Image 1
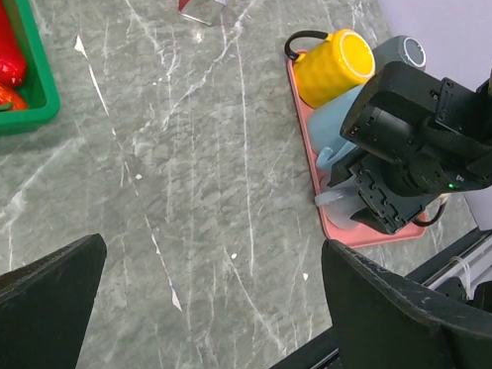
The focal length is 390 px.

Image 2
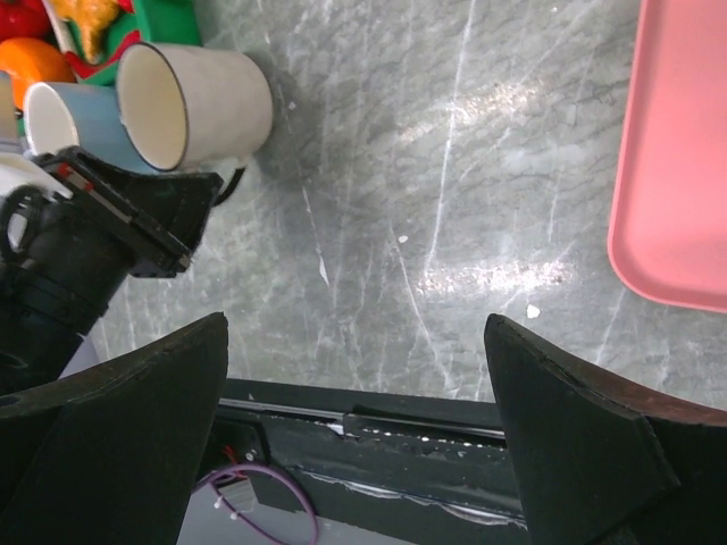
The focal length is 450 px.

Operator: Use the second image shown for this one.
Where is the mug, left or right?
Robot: Left.
